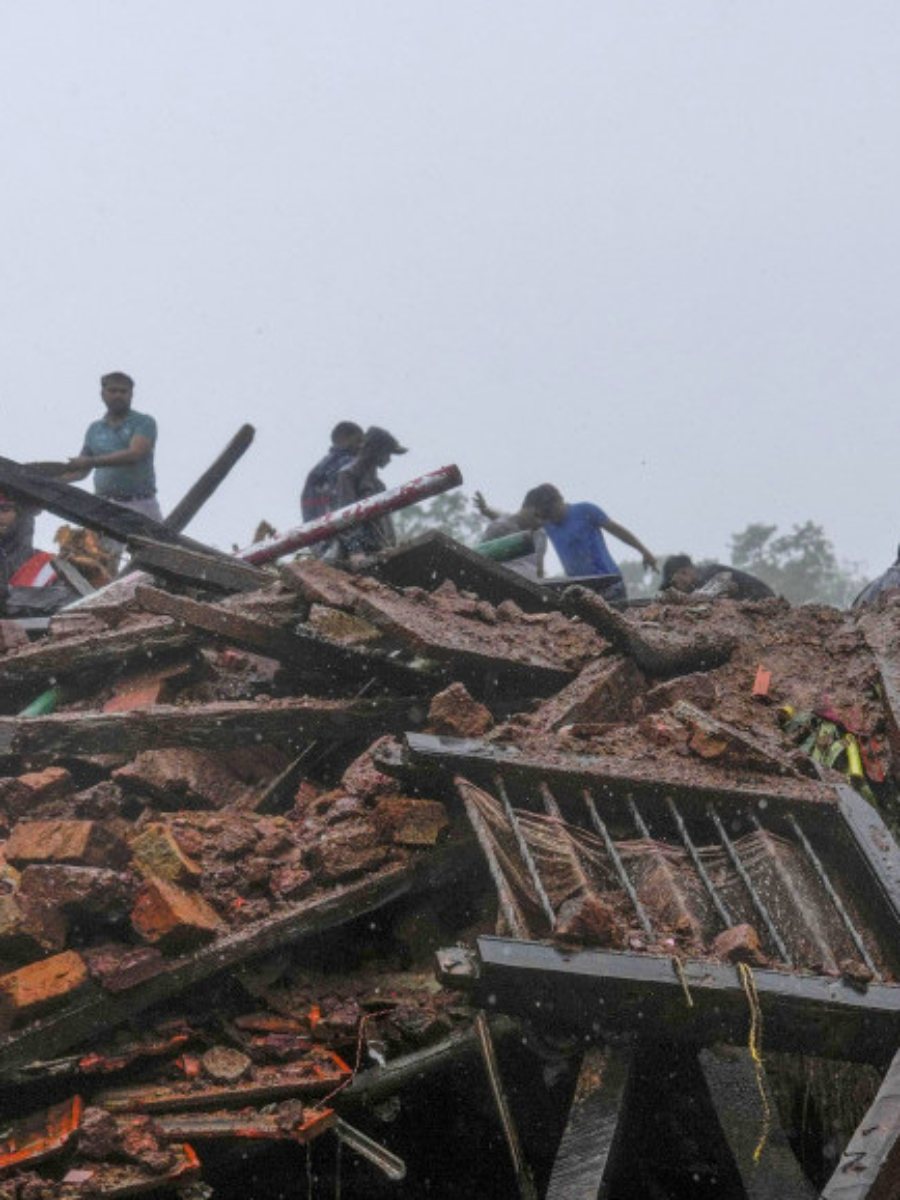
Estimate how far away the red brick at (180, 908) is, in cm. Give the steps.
Endpoints: (134, 898), (217, 935)
Real size ≈ 23.5 cm
Size in the image = √((217 − 134)² + (935 − 898)²) = 91 px
Focal length ≈ 1450 px
Distance from the camera = focal length × real size ÷ size in the image = 1450 × 23.5 ÷ 91 = 374.5 cm
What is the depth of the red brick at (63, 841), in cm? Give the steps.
Endpoints: (1, 847), (124, 842)
Real size ≈ 34.1 cm
Size in the image = √((124 − 1)² + (847 − 842)²) = 123 px
Distance from the camera = focal length × real size ÷ size in the image = 1450 × 34.1 ÷ 123 = 402.0 cm
